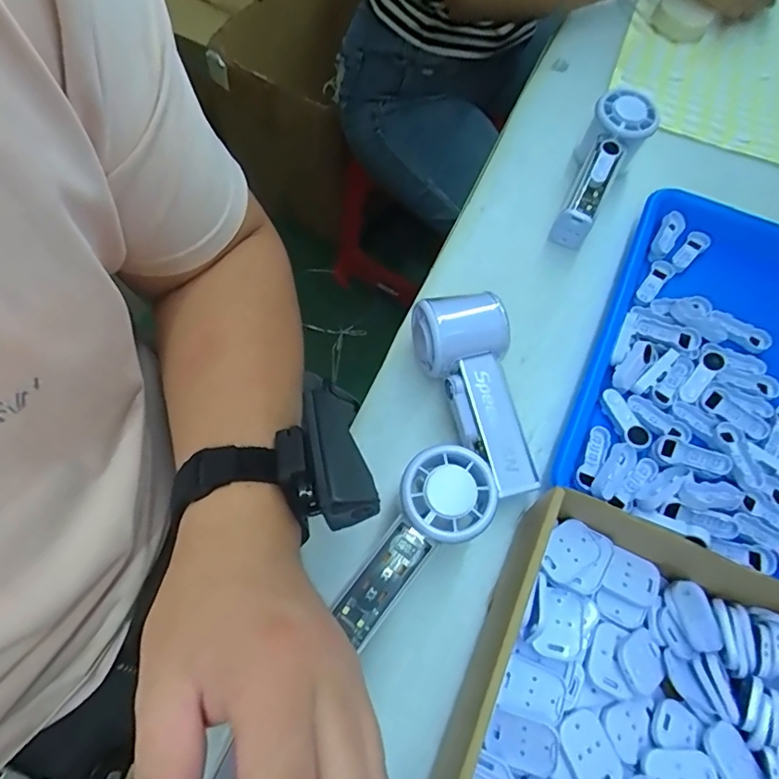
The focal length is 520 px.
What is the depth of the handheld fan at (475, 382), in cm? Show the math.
Edges: (461, 295), (500, 498)
Actual size ≈ 14.6 cm
Size in pixels = √((500 − 461)² + (498 − 295)²) = 207 px
Distance from the camera = focal length × actual size ÷ size in pixels = 520 × 14.6 ÷ 207 = 36.7 cm
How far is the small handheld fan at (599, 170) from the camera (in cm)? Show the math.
Edges: (643, 94), (548, 240)
Actual size ≈ 15.5 cm
Size in pixels = √((643 − 548)² + (240 − 94)²) = 174 px
Distance from the camera = focal length × actual size ÷ size in pixels = 520 × 15.5 ÷ 174 = 46.3 cm
